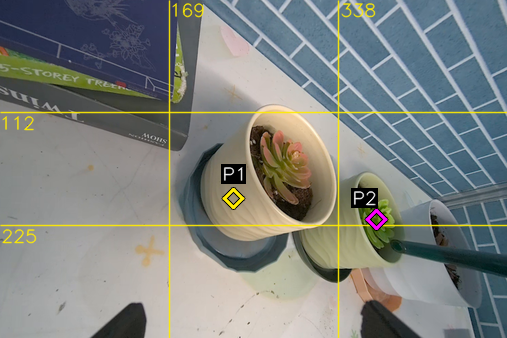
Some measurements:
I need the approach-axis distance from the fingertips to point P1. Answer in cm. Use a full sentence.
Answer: The axial distance from the jaws to point P1 is 9.4 centimeters.
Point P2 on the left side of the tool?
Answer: No.
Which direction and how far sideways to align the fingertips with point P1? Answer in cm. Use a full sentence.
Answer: The sideways correction needed to align the end effector with point P1 is 1.6 centimeters to the left.
